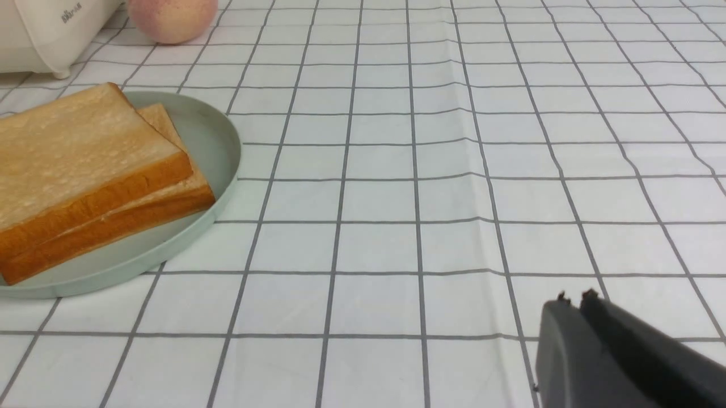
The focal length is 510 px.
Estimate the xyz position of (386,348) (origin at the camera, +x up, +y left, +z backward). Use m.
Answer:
(-0.065, -0.006, -0.247)

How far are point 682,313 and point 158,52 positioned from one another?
0.467 meters

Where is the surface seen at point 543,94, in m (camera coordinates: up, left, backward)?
(0.095, -0.134, -0.410)

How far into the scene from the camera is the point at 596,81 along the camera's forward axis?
0.420m

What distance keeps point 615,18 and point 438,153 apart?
0.927ft

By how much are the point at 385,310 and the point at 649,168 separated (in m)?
0.205

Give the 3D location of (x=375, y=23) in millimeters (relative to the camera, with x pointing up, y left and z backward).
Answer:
(190, -1, -515)

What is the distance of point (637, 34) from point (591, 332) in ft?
1.577

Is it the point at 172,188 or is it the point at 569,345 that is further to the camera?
the point at 172,188

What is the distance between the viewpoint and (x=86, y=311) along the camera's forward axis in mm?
269

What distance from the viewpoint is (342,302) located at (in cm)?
26.8

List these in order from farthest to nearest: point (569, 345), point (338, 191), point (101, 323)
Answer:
1. point (338, 191)
2. point (101, 323)
3. point (569, 345)

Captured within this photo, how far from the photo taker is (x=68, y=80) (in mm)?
448

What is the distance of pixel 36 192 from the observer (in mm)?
283

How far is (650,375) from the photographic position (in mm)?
82

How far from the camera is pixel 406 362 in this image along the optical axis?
9.52 inches

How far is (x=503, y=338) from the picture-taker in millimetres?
249

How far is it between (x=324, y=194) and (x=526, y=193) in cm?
12.8

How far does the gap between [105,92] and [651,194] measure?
36.7 centimetres

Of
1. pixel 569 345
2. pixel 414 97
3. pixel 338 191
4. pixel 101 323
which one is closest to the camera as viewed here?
pixel 569 345

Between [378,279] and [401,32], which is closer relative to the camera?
[378,279]

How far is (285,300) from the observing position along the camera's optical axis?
10.64 inches
